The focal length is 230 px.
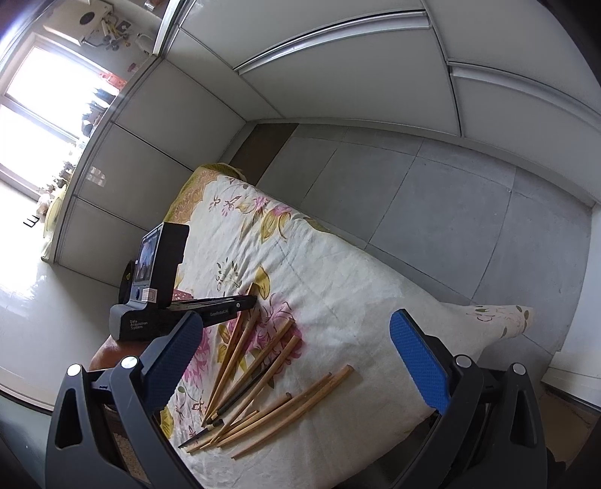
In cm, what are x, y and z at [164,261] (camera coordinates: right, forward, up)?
(-11.8, 18.3, -1.1)

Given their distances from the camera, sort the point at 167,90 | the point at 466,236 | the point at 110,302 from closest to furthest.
1. the point at 466,236
2. the point at 167,90
3. the point at 110,302

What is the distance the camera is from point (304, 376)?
0.220 meters

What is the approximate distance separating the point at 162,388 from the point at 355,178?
71.4 centimetres

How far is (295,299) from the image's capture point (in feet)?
0.861

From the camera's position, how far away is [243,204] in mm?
404

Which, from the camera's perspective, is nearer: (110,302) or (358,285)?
(358,285)

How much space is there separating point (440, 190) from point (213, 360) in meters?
0.623

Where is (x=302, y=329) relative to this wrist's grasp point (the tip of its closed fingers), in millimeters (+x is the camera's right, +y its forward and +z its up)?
(5, 115, -51)

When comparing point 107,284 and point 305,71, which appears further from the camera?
point 107,284

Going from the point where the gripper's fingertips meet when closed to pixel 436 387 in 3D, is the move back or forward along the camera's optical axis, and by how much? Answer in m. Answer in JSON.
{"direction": "back", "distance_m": 0.067}

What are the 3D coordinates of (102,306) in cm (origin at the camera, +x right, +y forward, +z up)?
(-98.2, 84.2, -29.1)

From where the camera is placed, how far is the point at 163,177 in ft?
3.353

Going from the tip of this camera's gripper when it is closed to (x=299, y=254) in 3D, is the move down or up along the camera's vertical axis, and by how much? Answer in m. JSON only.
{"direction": "up", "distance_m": 0.030}

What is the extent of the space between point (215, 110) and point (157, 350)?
4.257 feet

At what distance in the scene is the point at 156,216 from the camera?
3.549 ft

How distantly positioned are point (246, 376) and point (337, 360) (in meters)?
0.133

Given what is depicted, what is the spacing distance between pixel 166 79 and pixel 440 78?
45.83 inches

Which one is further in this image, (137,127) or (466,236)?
(137,127)

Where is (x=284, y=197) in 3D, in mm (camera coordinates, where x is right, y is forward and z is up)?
(-45, 852, 191)

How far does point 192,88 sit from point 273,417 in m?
1.323

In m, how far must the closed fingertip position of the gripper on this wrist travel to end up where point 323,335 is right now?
0.113

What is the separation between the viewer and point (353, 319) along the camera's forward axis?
0.210 meters

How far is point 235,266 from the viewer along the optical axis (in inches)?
14.09

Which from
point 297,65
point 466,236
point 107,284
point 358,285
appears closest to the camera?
point 358,285

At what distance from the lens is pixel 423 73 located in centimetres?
31.5

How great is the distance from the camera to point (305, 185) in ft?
2.648
